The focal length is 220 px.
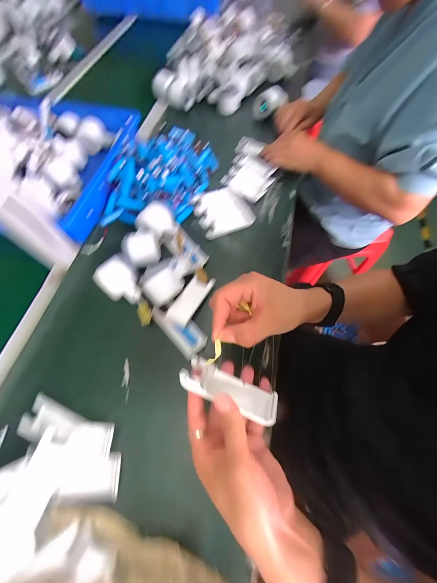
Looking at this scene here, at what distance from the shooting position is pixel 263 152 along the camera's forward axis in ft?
1.79

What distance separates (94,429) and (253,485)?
0.771ft

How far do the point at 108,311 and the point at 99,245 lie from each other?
138 mm

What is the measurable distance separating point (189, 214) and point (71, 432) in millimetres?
421

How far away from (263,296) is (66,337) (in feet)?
1.12

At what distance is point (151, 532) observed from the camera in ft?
0.87

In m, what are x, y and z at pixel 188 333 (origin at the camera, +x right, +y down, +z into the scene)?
(-0.050, 0.069, 0.368)

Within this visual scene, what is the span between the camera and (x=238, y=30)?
2.554 feet

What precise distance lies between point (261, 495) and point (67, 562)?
246 mm

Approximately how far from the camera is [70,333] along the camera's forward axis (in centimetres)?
37.8

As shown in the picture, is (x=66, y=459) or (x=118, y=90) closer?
(x=66, y=459)

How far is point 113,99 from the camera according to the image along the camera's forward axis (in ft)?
3.69

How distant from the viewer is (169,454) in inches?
12.38

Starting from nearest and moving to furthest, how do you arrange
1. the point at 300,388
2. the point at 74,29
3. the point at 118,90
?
the point at 300,388 < the point at 118,90 < the point at 74,29

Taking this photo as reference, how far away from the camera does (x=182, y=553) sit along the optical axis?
26.0 centimetres

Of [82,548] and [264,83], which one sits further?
[264,83]

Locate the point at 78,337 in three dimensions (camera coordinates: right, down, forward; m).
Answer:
(-0.239, 0.078, 0.378)

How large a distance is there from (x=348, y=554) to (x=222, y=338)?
0.731ft

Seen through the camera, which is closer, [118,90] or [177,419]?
[177,419]

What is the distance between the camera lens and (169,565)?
25.3 centimetres

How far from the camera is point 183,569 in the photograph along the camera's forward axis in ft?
0.82

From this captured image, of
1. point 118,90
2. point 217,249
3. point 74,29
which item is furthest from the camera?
point 74,29

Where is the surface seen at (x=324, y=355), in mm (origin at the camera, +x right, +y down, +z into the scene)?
(186, 112, 388)
